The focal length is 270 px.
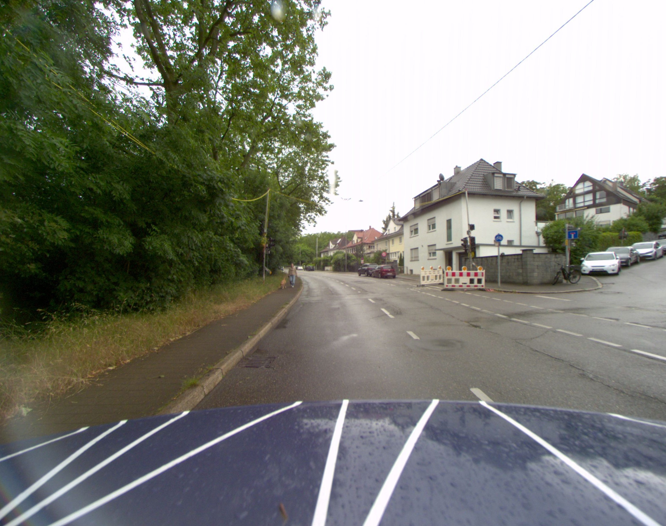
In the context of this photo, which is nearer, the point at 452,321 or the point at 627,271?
the point at 452,321

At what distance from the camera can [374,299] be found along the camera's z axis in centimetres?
1227

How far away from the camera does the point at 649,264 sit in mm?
19676

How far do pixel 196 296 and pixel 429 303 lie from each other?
8.80 meters

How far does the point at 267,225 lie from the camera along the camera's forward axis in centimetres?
1607

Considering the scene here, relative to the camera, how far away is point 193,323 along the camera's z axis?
6220 millimetres

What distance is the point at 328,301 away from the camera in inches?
481

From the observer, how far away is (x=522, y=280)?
14055mm

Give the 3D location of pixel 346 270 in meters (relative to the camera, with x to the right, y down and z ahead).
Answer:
(2.99, 1.50, 55.19)

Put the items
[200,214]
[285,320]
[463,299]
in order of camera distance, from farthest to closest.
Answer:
[463,299] → [285,320] → [200,214]

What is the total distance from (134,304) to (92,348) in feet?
10.8

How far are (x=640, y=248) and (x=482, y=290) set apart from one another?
2292cm

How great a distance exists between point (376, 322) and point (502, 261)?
1219 centimetres

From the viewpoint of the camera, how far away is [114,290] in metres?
6.29

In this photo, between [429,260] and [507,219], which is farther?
[429,260]

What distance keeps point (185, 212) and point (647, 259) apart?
35817 mm

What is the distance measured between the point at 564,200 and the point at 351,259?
150ft

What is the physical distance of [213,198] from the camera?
19.1 feet

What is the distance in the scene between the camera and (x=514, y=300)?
10.6 metres

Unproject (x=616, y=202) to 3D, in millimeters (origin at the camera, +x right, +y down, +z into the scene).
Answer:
(50570, -10698, 44985)

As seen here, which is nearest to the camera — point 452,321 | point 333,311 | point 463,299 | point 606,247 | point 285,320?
point 452,321

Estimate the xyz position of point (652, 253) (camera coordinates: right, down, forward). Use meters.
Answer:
(27.39, -0.82, 21.40)

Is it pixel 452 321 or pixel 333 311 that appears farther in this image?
pixel 333 311
